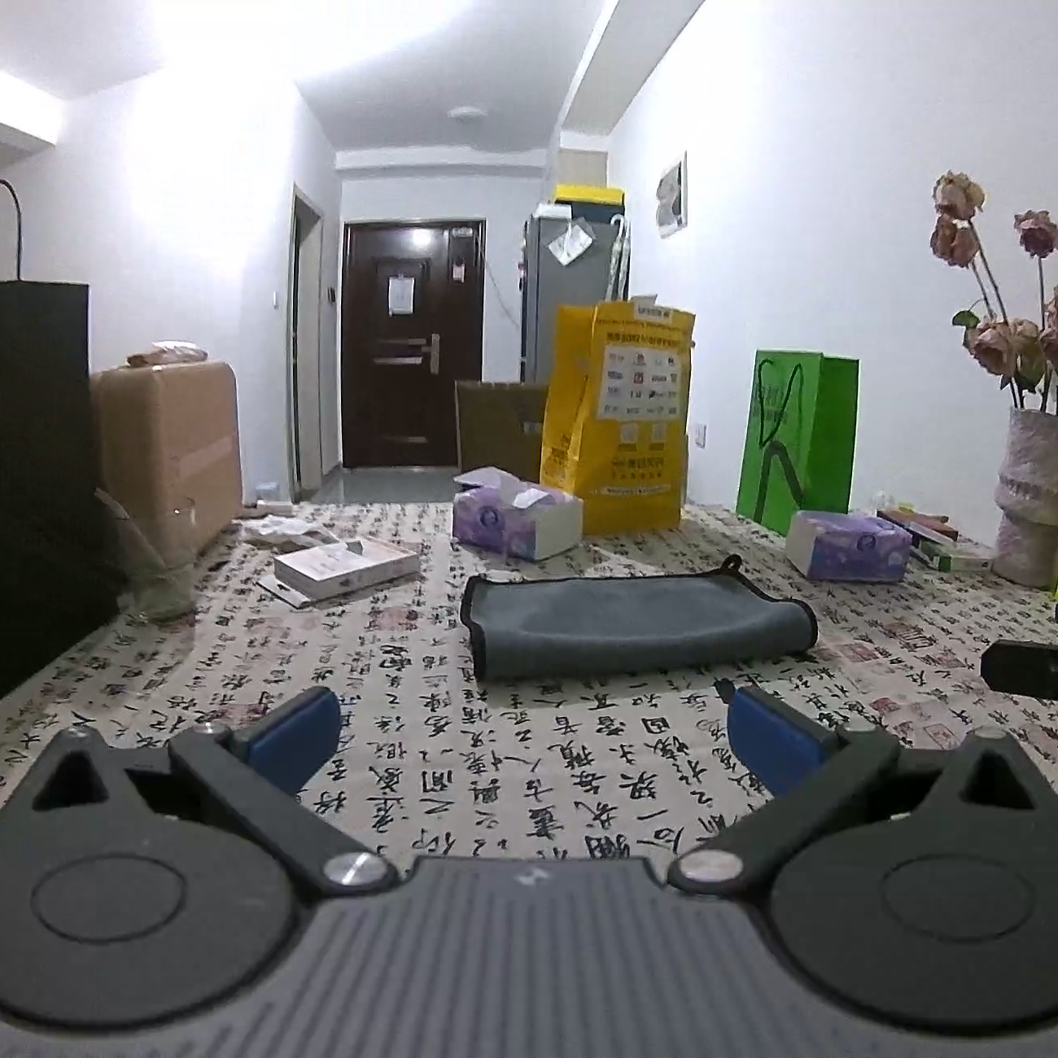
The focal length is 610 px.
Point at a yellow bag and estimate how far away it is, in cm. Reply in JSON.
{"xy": [622, 358], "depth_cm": 73.1}
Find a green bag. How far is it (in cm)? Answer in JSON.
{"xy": [798, 456], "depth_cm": 81.2}
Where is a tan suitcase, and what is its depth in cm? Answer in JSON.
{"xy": [165, 424], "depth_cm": 53.8}
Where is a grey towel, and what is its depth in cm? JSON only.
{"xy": [717, 630], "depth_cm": 48.0}
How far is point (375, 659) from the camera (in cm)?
46.8
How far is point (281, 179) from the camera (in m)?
2.87
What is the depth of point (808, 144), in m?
1.26
